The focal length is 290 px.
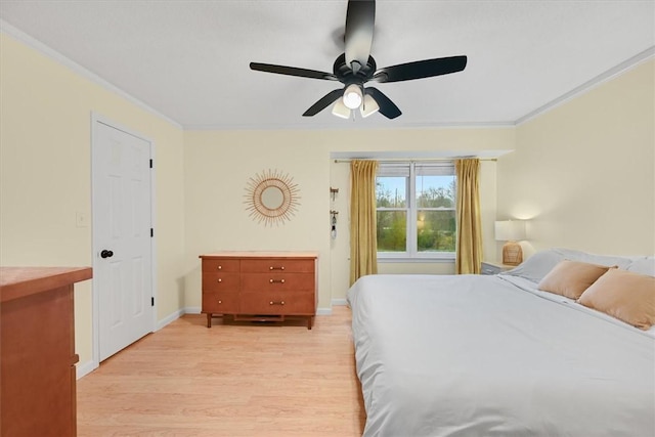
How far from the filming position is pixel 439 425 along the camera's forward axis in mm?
1013

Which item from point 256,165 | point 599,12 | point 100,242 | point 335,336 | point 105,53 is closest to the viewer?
point 599,12

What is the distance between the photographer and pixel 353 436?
1.68 metres

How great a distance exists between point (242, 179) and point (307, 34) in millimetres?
2273

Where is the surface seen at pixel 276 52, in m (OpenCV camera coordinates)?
(-0.38, -1.24, 2.13)

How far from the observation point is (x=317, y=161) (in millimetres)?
3783

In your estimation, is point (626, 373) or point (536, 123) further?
point (536, 123)

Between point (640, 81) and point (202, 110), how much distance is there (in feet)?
13.0

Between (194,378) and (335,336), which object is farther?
(335,336)

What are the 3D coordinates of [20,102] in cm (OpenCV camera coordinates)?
(-206, -78, 192)

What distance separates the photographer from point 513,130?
145 inches

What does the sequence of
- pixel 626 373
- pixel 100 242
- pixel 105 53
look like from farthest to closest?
pixel 100 242 → pixel 105 53 → pixel 626 373

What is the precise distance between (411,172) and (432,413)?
146 inches

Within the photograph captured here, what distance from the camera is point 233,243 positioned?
3807 millimetres

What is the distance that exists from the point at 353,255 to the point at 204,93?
2.72 metres

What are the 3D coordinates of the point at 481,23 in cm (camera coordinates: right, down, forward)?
(98, -124, 181)

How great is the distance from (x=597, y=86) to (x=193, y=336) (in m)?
4.56

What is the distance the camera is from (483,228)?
4160 millimetres

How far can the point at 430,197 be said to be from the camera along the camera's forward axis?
438 cm

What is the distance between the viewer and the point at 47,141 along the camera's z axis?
209 cm

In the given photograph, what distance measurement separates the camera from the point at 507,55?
2.17m

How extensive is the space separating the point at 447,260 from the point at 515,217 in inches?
42.2

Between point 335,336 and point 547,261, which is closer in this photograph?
point 547,261
